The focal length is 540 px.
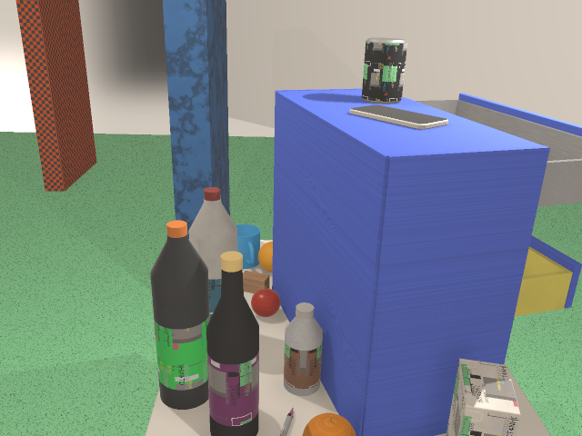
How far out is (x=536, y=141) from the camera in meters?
0.97

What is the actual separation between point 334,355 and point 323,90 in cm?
53.8

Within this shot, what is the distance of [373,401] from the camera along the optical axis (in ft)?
2.54

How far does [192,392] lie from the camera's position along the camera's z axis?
2.852 ft

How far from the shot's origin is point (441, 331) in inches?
29.96

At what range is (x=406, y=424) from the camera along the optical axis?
2.661 ft

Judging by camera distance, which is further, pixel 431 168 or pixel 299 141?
pixel 299 141

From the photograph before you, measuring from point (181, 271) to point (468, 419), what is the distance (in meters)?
0.44

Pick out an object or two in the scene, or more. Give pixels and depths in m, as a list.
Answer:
- block [255, 282]: 1.218 m
- phone [399, 116]: 0.823 m
- can [384, 70]: 0.946 m
- bottle [303, 352]: 0.882 m

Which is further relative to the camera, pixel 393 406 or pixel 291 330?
pixel 291 330

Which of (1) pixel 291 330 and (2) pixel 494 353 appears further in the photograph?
(1) pixel 291 330

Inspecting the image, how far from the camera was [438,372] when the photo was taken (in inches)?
31.12

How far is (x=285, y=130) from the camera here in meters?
1.03

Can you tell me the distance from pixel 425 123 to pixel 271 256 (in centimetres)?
60.5

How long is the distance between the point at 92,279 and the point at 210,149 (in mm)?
1040

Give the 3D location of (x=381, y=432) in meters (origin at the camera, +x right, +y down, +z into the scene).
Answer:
(0.135, 0.321, 0.802)

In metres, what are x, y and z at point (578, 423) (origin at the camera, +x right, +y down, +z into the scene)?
(0.970, 0.694, 1.808)

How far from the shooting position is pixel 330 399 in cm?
91.0
